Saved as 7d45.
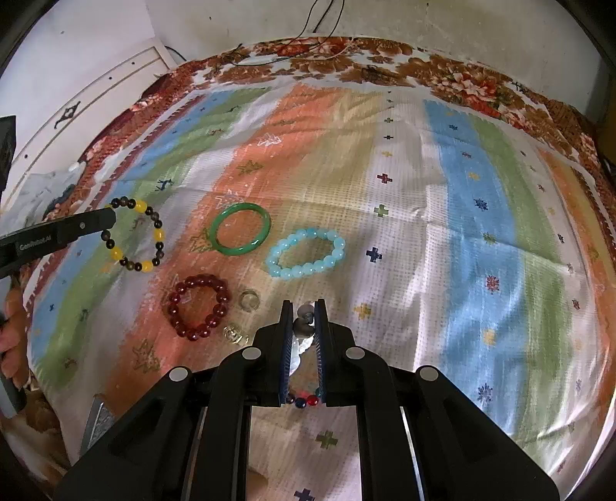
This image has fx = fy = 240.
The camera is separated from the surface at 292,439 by 145 mm.
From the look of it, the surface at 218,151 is 357 mm from the camera.
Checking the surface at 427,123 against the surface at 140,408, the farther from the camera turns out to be the surface at 427,123.
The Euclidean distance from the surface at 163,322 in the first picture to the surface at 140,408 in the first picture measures 195 mm.
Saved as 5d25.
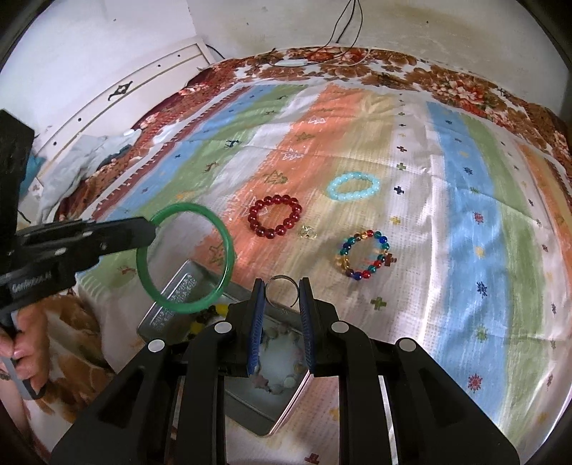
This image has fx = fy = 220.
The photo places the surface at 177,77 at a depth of 827 mm.
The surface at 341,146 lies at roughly 371 mm from the camera.
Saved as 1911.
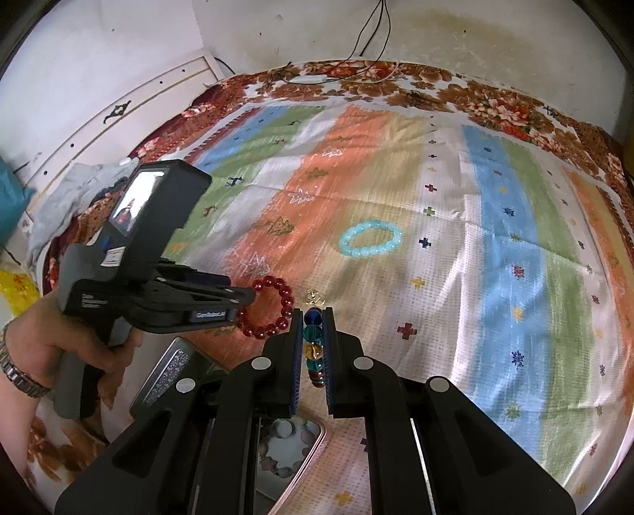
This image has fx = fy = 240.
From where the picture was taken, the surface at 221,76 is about 947 mm away.
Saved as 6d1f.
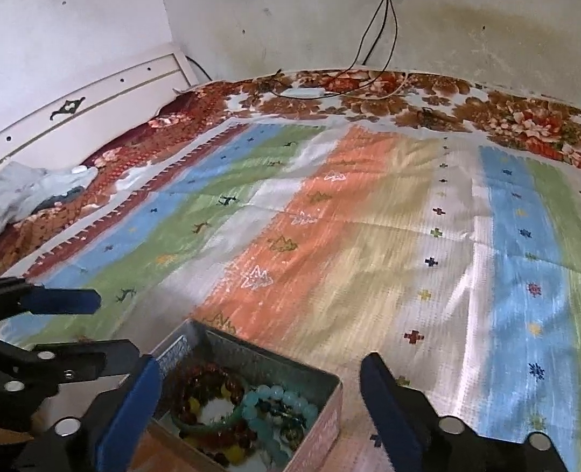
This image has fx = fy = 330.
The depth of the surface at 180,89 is 1266 mm.
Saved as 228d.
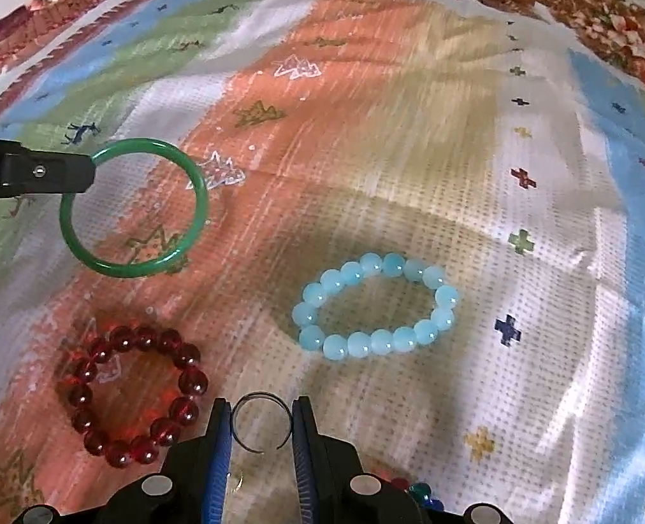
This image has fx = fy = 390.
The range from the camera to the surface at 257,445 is 151 mm.
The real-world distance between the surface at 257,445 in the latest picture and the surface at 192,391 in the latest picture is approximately 38 mm.
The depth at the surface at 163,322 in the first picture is 209 mm.
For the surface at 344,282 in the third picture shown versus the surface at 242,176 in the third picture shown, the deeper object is the surface at 242,176 in the third picture shown.
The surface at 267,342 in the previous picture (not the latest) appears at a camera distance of 314 mm.
